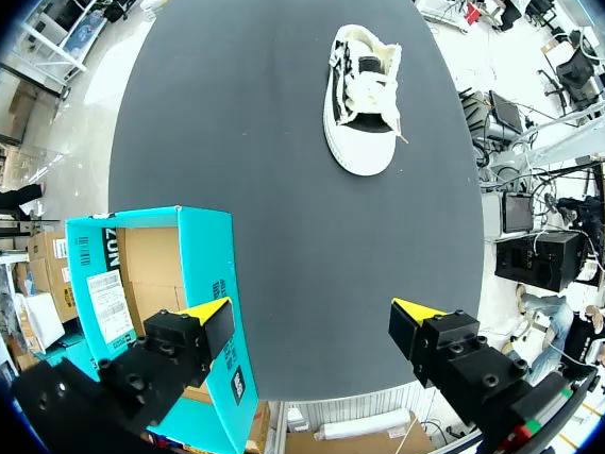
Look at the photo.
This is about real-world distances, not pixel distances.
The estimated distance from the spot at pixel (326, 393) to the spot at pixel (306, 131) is 44.3 cm.
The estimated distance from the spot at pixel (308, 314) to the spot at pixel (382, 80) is 34.1 cm.
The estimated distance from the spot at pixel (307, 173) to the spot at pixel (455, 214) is 25.0 cm.
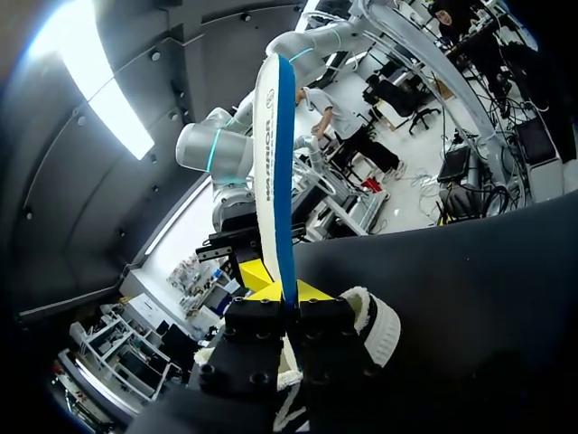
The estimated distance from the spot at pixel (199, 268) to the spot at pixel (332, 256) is 432.5 cm.
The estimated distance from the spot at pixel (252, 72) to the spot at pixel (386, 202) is 350.3 cm.
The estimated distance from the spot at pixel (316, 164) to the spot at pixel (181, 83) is 239.2 cm.
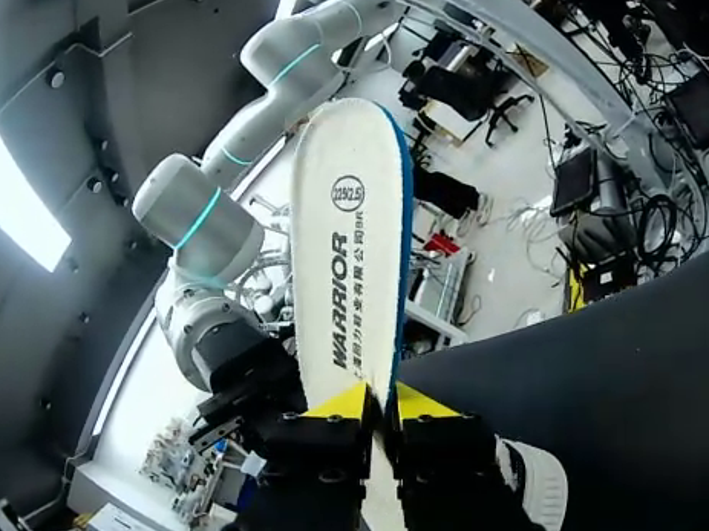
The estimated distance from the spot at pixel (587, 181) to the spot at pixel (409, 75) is 225.6 cm.
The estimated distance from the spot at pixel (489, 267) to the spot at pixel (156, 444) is 435.2 cm.
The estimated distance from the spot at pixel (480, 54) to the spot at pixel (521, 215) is 274.2 cm.
